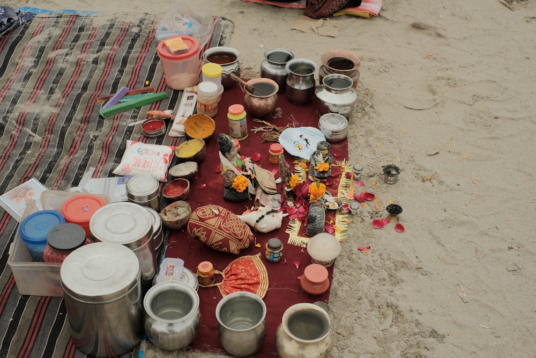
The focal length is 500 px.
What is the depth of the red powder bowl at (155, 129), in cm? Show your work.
Edge pixels: (141, 127), (166, 127)
Physical size ≈ 23.0 cm
Size in the image = 166 - 141 = 25 px
Depth = focal length × physical size / size in the image = 500 × 23.0 / 25 = 460.0 cm
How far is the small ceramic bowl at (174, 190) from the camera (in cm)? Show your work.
Edge pixels: (162, 190), (189, 190)
Physical size ≈ 21.6 cm
Size in the image = 189 - 162 = 27 px
Depth = focal length × physical size / size in the image = 500 × 21.6 / 27 = 400.0 cm
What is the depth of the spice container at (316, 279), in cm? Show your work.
Edge pixels: (314, 263), (314, 295)
Physical size ≈ 20.8 cm
Size in the image = 295 - 263 = 32 px
Depth = focal length × physical size / size in the image = 500 × 20.8 / 32 = 325.0 cm
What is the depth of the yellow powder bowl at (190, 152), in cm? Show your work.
Edge pixels: (174, 150), (205, 150)
Physical size ≈ 26.1 cm
Size in the image = 205 - 174 = 31 px
Depth = focal length × physical size / size in the image = 500 × 26.1 / 31 = 421.0 cm
